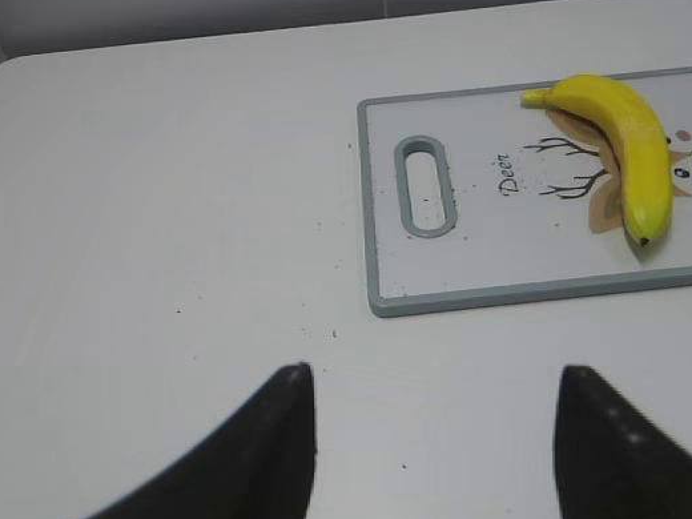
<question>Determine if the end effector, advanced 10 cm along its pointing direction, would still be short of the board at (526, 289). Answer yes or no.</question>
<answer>yes</answer>
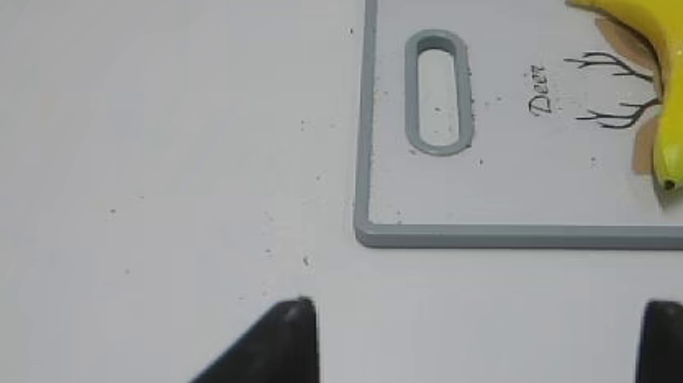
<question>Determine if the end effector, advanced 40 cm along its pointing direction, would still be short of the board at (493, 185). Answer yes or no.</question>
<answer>no</answer>
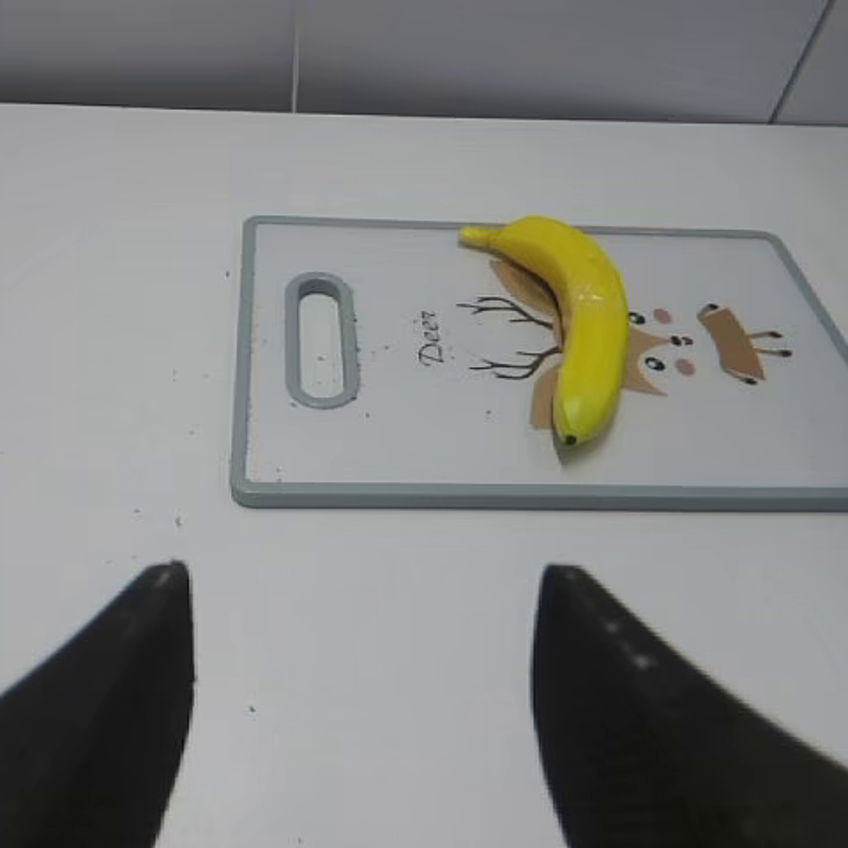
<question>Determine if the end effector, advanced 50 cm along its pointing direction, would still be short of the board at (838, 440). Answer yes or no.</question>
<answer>no</answer>
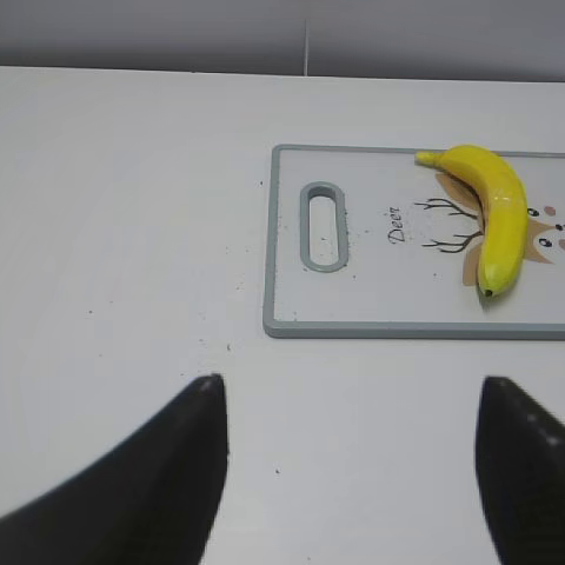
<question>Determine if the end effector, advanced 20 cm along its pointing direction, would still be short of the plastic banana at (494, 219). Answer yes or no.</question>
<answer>yes</answer>
